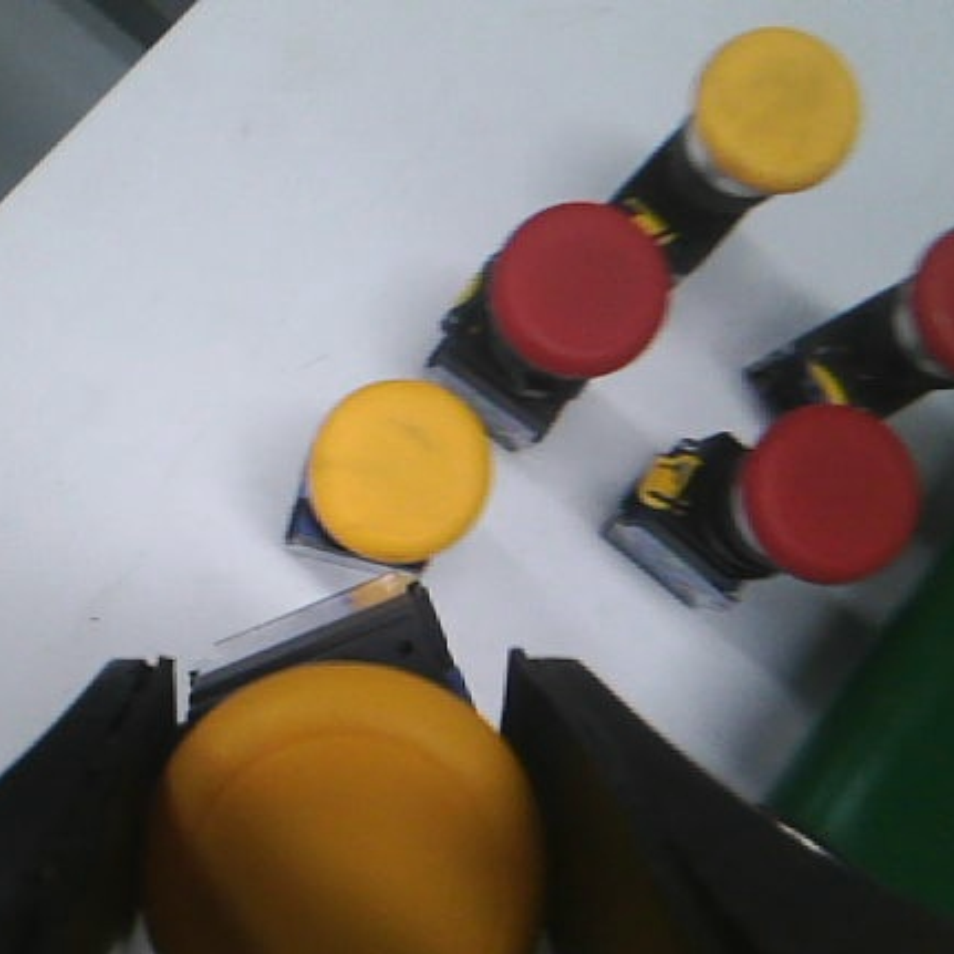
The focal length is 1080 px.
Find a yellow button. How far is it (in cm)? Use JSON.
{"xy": [780, 100], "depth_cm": 23.9}
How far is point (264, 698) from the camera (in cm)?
10.4
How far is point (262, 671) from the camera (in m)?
0.133
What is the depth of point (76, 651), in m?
0.279
